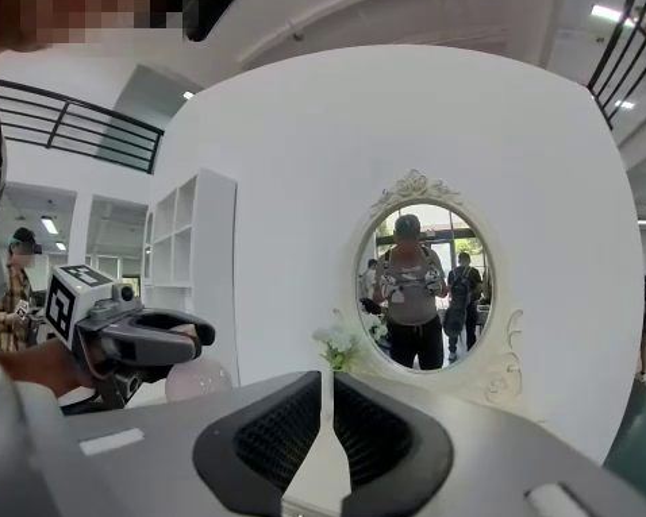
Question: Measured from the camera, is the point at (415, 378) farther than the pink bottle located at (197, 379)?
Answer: Yes

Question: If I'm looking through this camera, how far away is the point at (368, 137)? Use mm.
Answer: 755 mm

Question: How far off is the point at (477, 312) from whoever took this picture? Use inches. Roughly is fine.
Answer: 21 in

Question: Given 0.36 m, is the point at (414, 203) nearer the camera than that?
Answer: No

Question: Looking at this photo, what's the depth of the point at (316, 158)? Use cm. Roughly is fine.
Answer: 88 cm

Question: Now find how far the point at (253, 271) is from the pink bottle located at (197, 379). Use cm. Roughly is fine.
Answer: 92 cm

